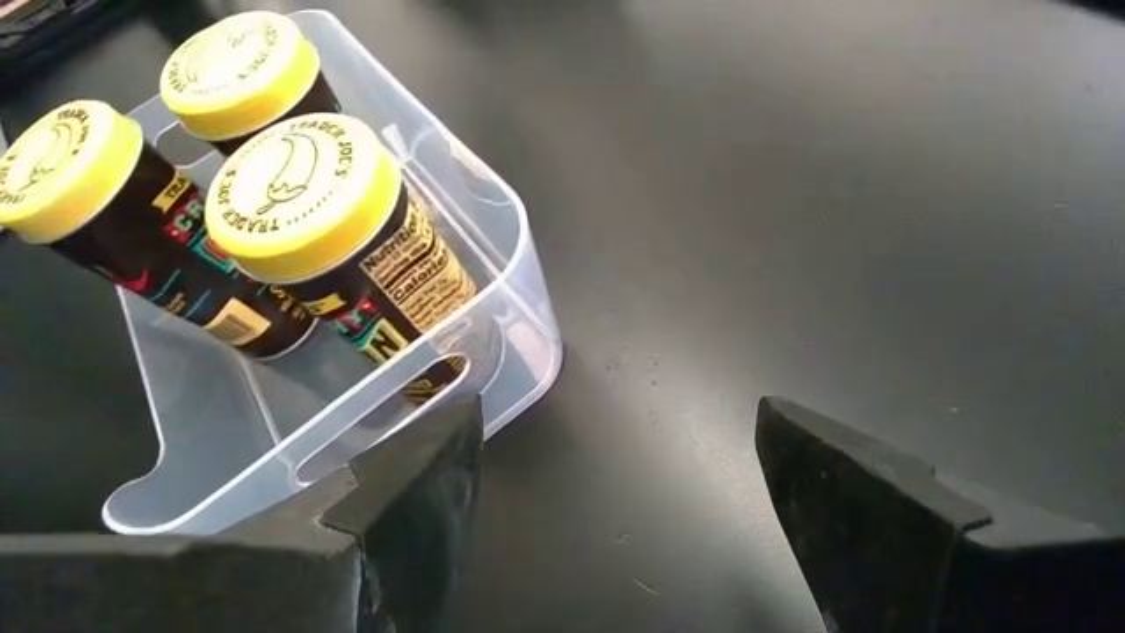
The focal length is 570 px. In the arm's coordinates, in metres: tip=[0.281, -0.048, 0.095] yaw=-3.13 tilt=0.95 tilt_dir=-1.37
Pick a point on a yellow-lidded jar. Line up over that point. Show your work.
Yellow-lidded jar: pixel (319, 211)
Going straight down, the gripper lands at: (677, 533)
Gap right in the image ≈ -0.070 m
Gap up in the image ≈ 0.054 m
Image right, in the arm's axes = (cos(yaw), sin(yaw)) = (cos(-3.13), sin(-3.13)) = (-1.000, -0.012)
Image up, in the arm's axes = (-sin(yaw), cos(yaw)) = (0.012, -1.000)
Move = gap right × image right + gap up × image up = -0.070 × (-1.000, -0.012) + 0.054 × (0.012, -1.000) = (0.071, -0.053) m
Goal = tip + move = (0.281, -0.048) + (0.071, -0.053) = (0.352, -0.101) m
Distance to move = √(0.071² + (-0.053)²) = 0.089 m
Lined up to begin with (within 0.02 m)? 0.089 ≥ 0.02, so no
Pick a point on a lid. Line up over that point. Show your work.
Lid: pixel (239, 71)
Going straight down, the gripper lands at: (677, 533)
Gap right in the image ≈ -0.113 m
Gap up in the image ≈ 0.118 m
Image right, in the arm's axes = (cos(yaw), sin(yaw)) = (cos(-3.13), sin(-3.13)) = (-1.000, -0.012)
Image up, in the arm's axes = (-sin(yaw), cos(yaw)) = (0.012, -1.000)
Move = gap right × image right + gap up × image up = -0.113 × (-1.000, -0.012) + 0.118 × (0.012, -1.000) = (0.114, -0.117) m
Goal = tip + move = (0.281, -0.048) + (0.114, -0.117) = (0.395, -0.165) m
Distance to move = √(0.114² + (-0.117)²) = 0.163 m
Lined up to begin with (within 0.02 m)? 0.163 ≥ 0.02, so no
